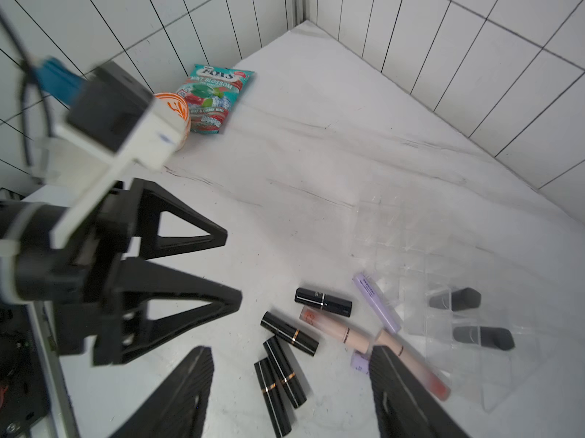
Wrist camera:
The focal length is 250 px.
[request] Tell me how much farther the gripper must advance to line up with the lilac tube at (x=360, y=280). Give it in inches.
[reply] Still 8.1 inches.
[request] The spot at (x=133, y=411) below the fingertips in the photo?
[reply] Yes.
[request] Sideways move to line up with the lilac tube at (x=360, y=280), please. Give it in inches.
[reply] Probably 3.7 inches right.
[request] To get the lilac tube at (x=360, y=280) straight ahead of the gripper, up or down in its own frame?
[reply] It's down.
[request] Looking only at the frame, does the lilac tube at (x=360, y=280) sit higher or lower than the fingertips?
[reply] In the frame, the lilac tube at (x=360, y=280) appears higher than the fingertips.
